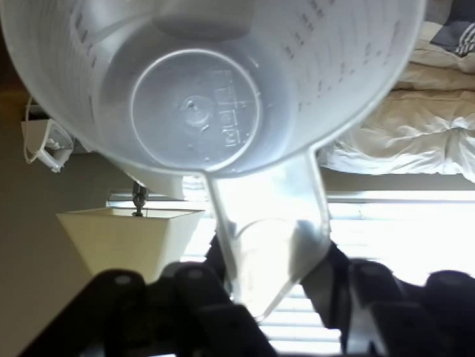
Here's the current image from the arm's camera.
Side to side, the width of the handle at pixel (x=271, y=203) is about 3.4 cm.
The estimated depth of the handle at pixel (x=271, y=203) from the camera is 14.9 cm.
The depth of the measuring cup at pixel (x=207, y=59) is 22.5 cm.
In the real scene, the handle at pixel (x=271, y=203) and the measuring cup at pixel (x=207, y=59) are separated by 10.2 cm, point to point.
